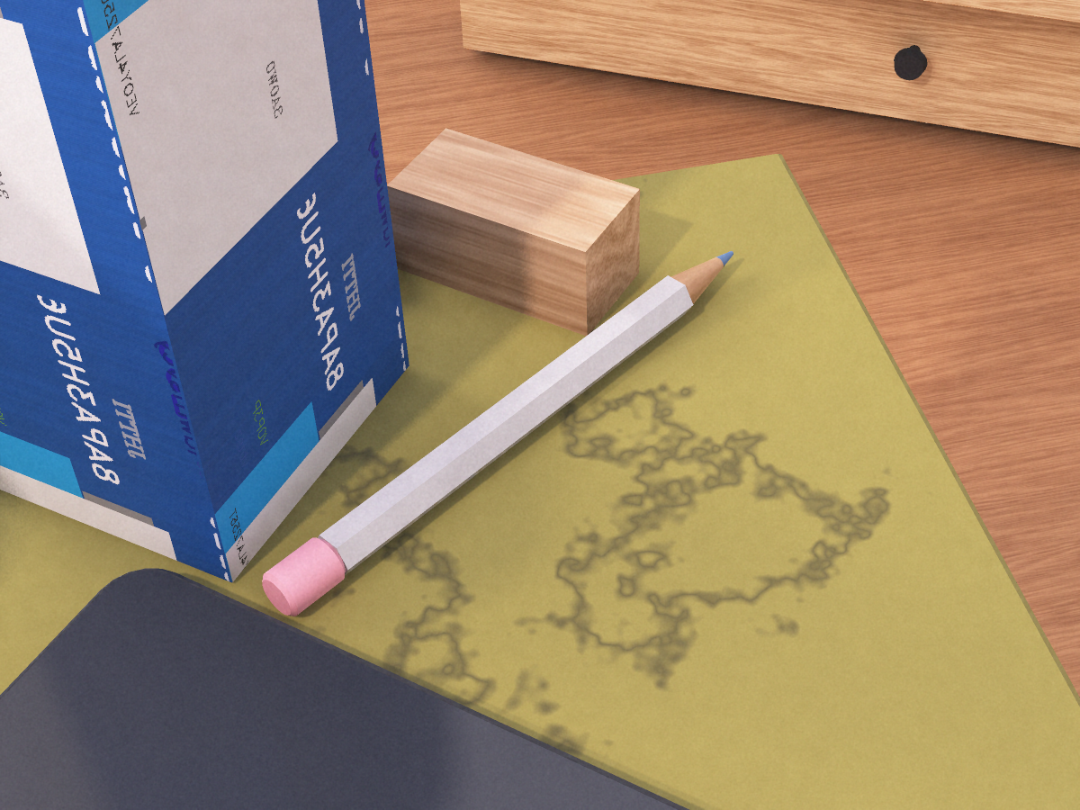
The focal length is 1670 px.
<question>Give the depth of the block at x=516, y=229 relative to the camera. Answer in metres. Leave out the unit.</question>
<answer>0.386</answer>
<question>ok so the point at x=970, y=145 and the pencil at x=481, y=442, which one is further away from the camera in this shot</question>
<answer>point at x=970, y=145</answer>
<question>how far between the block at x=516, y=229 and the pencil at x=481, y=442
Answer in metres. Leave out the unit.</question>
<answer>0.056</answer>
